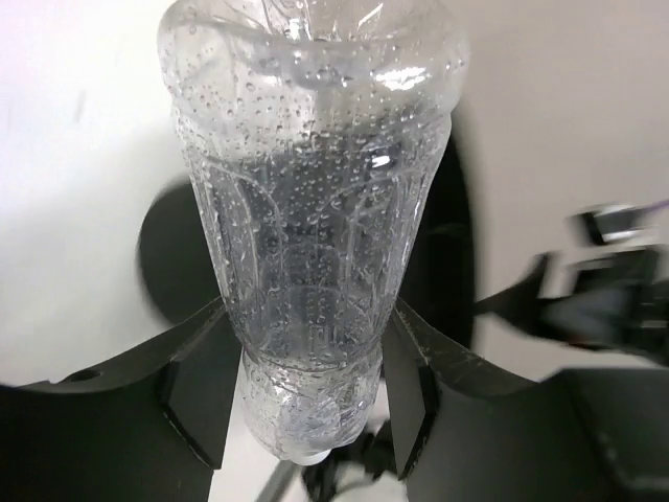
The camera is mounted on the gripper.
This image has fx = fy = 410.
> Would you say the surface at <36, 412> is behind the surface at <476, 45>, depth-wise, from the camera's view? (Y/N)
N
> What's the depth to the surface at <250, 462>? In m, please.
0.509
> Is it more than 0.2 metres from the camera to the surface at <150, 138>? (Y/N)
Y
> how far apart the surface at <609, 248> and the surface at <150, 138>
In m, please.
0.484
